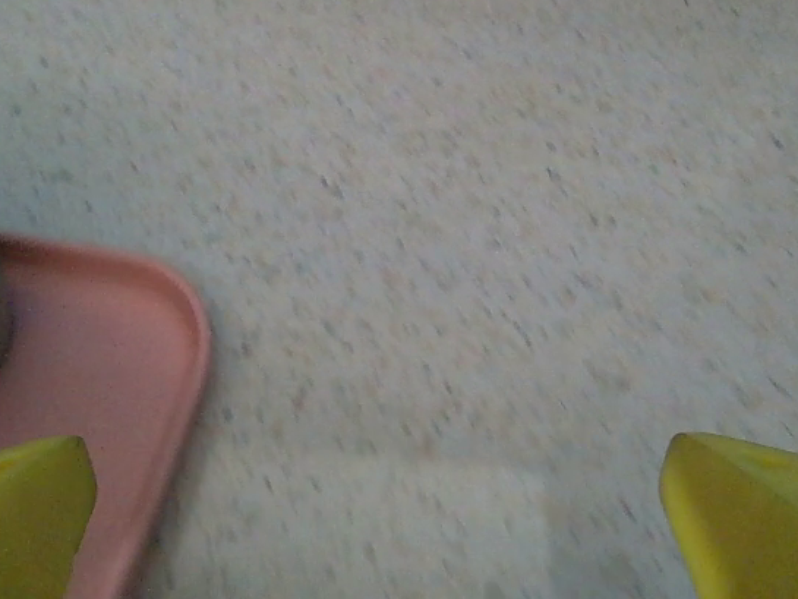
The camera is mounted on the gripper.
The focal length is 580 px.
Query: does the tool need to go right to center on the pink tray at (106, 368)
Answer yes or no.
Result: no
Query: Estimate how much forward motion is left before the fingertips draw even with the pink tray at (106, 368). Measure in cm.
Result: 6.2cm more.
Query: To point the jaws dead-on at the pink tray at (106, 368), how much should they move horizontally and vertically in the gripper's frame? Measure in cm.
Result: Go 7.6cm to the left and 2.9cm down.
